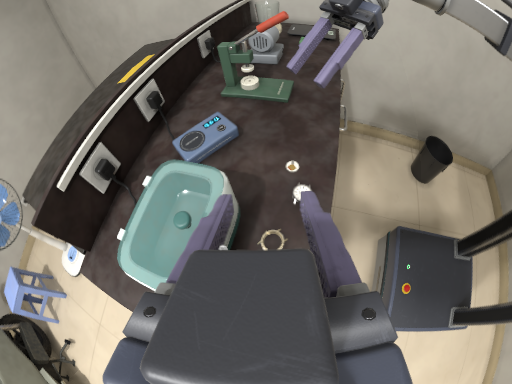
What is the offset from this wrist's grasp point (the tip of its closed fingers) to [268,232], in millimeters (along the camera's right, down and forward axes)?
(13, 62, 189)

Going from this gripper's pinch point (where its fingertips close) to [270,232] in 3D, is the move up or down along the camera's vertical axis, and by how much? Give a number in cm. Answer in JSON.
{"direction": "down", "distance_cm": 6.2}

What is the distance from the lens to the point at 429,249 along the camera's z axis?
0.73 metres

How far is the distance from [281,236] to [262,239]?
33 mm

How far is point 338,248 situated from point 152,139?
55.4 centimetres

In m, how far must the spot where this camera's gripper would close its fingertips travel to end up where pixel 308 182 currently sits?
0.25

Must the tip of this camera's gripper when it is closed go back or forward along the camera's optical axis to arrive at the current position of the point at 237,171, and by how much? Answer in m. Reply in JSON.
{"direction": "forward", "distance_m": 0.263}

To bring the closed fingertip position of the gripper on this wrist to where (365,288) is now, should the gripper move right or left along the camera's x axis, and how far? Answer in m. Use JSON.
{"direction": "right", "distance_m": 0.033}

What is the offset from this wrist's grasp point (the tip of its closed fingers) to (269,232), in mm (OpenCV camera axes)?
(15, 62, 191)

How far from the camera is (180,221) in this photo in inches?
8.92

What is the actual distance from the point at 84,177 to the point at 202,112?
0.35m

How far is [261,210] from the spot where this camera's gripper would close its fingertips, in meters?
0.22

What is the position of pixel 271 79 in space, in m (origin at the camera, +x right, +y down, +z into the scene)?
(0.046, -0.332, 0.561)

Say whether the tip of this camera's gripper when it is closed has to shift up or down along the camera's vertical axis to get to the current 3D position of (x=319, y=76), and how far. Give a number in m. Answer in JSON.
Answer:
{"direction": "up", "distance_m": 0.151}

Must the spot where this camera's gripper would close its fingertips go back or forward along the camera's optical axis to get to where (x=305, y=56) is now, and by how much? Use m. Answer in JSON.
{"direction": "forward", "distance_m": 0.077}

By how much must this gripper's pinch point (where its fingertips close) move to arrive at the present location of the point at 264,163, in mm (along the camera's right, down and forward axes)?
(9, -67, 266)

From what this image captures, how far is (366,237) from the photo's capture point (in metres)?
1.06

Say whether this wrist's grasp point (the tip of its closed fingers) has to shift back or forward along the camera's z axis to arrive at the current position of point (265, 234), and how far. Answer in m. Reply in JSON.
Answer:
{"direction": "forward", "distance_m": 0.188}

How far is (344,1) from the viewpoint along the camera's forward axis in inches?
6.58

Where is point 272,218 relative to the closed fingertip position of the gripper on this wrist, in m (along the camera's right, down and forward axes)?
(0.021, 0.040, 0.208)
